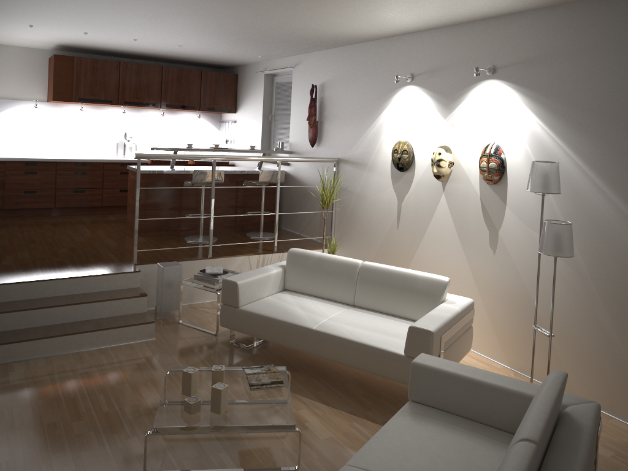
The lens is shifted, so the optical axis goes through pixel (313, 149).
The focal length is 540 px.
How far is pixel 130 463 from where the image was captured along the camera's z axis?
2.80m

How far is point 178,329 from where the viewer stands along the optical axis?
15.4 feet

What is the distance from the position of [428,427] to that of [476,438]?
0.72 feet

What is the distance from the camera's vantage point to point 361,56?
5955 mm

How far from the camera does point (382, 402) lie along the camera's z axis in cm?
358

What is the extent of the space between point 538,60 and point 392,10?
3.91 feet

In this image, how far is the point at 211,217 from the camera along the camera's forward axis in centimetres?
548

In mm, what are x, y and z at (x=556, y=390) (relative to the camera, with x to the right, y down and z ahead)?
(1018, 1013, 2253)

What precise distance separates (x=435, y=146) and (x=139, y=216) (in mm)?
3577

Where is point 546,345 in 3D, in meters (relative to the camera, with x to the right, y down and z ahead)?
(1.71, 1.44, 3.96)

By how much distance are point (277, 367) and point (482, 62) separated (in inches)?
114

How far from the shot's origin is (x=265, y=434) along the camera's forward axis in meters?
3.14

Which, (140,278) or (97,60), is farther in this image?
(97,60)

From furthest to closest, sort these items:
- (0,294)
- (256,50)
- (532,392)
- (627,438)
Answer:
(256,50)
(0,294)
(627,438)
(532,392)

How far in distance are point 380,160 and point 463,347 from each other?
2214 millimetres

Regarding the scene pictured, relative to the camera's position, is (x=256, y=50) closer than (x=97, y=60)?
Yes

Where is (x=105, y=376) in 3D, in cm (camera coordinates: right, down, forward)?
(-145, 159, 375)

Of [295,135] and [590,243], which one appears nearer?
[590,243]

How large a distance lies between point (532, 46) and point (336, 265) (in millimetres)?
2332

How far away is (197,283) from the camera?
15.6 ft

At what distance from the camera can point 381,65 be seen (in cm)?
566

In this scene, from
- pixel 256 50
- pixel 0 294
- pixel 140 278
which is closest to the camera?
pixel 0 294

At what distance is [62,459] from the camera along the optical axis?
2808 mm
